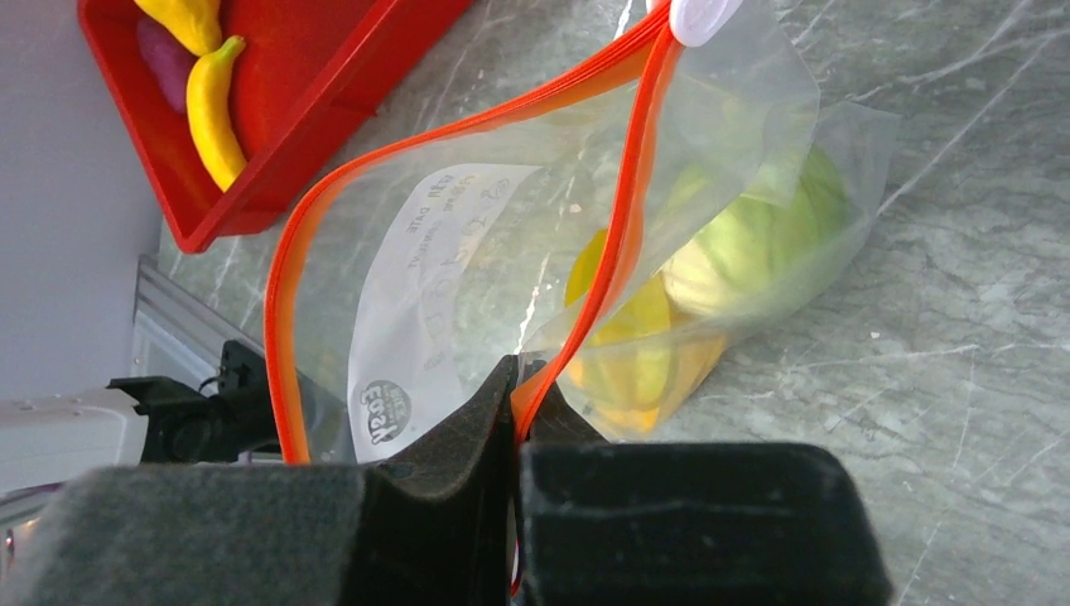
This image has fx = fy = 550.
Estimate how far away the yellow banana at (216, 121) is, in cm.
52.5
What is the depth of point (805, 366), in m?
0.326
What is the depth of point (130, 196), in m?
0.637
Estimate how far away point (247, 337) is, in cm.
58.8
